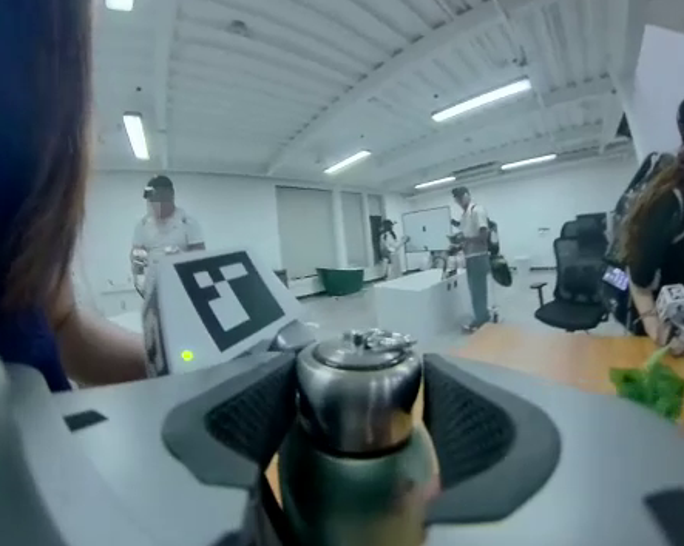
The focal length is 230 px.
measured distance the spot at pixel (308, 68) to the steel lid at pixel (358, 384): 2746mm
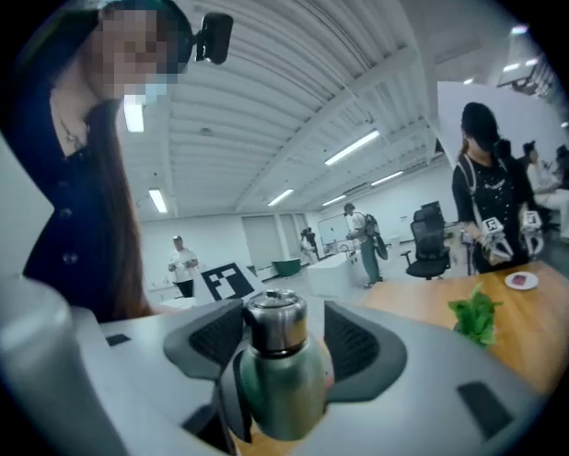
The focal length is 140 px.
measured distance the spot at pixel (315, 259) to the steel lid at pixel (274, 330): 4692mm
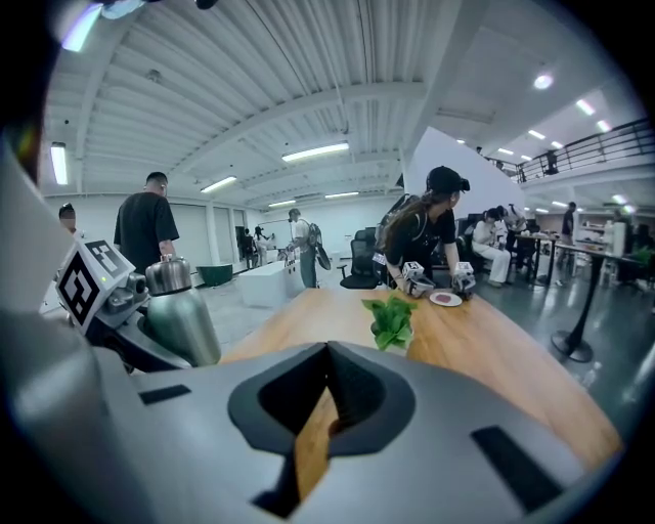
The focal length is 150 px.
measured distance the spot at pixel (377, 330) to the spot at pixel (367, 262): 2132mm
